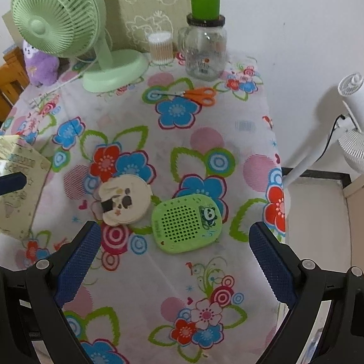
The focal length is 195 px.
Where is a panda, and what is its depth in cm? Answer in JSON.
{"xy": [187, 223], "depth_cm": 24.4}
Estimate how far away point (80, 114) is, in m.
0.37
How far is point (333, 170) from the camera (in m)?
0.91
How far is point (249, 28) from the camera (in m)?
0.36
